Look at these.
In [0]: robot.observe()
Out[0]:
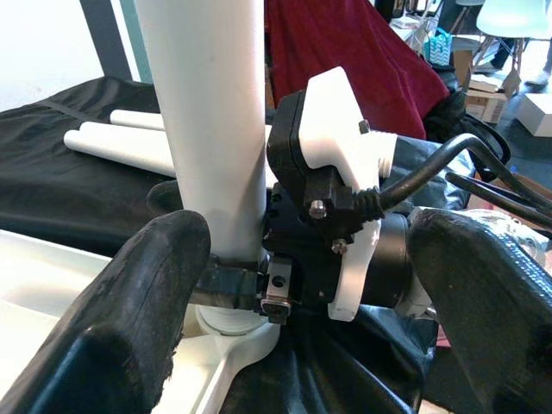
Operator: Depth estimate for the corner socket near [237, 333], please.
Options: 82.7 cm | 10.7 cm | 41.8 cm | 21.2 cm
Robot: 21.2 cm
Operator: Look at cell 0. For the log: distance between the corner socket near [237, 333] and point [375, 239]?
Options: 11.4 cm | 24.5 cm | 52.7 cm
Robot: 11.4 cm
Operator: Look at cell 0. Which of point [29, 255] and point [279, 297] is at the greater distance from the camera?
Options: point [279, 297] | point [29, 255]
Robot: point [29, 255]
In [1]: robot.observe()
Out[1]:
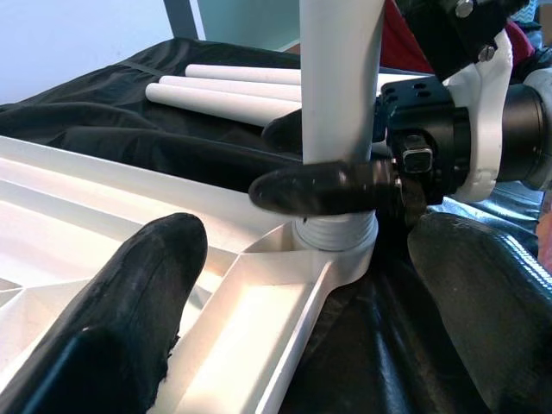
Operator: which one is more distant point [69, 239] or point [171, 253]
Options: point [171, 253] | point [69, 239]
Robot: point [69, 239]
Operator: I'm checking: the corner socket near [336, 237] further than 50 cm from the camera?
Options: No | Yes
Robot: No
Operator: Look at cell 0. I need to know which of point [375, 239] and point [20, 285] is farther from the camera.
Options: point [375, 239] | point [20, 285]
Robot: point [20, 285]
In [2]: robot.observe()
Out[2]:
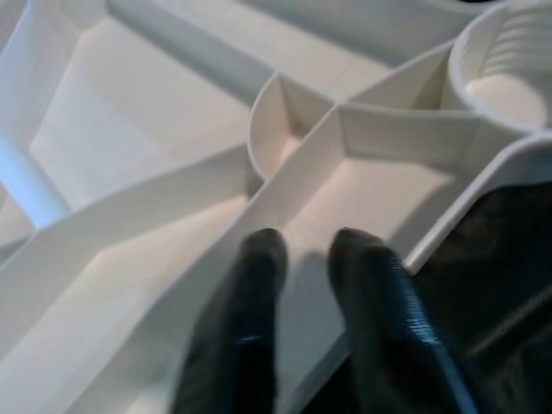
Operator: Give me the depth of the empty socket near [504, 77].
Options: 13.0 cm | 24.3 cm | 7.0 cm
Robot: 13.0 cm
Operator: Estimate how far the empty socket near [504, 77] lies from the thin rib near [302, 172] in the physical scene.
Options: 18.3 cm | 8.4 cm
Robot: 8.4 cm
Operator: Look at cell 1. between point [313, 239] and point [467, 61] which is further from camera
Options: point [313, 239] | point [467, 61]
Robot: point [313, 239]
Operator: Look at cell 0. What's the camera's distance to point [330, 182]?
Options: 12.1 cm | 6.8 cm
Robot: 12.1 cm
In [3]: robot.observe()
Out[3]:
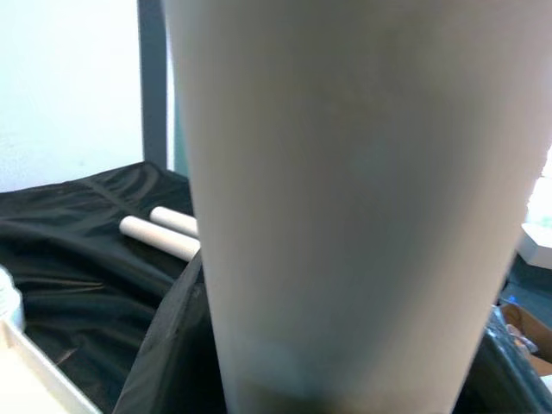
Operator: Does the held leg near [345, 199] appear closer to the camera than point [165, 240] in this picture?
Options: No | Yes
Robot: Yes
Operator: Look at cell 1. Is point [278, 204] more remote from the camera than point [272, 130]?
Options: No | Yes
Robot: No
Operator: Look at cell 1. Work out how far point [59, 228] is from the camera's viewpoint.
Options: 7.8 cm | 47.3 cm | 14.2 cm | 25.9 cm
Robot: 25.9 cm
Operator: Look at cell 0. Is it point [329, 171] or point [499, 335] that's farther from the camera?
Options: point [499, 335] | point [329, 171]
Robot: point [329, 171]
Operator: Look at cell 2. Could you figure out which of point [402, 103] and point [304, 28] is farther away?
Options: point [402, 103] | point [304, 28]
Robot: point [304, 28]
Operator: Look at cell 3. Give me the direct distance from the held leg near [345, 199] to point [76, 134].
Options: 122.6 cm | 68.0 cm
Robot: 68.0 cm
